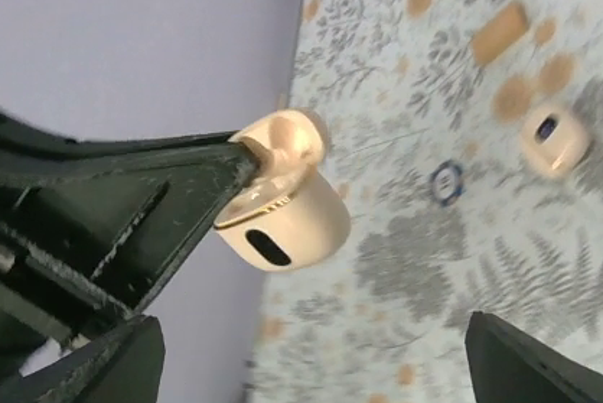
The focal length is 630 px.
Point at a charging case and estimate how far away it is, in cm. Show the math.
Pixel: (283, 223)
Opposite edges: (253, 125), (295, 269)
Apparent size = √((295 - 253)² + (269 - 125)²) = 150 px
Actual size ≈ 5.3 cm
Depth = focal length × actual size / apparent size = 630 × 5.3 / 150 = 22.3 cm
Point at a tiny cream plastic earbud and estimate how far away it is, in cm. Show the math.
Pixel: (556, 140)
Opposite edges: (527, 116), (576, 165)
Apparent size = √((576 - 527)² + (165 - 116)²) = 69 px
Actual size ≈ 5.0 cm
Depth = focal length × actual size / apparent size = 630 × 5.0 / 69 = 45.7 cm
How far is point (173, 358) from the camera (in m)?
0.842
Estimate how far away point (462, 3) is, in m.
0.556
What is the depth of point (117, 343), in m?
0.123
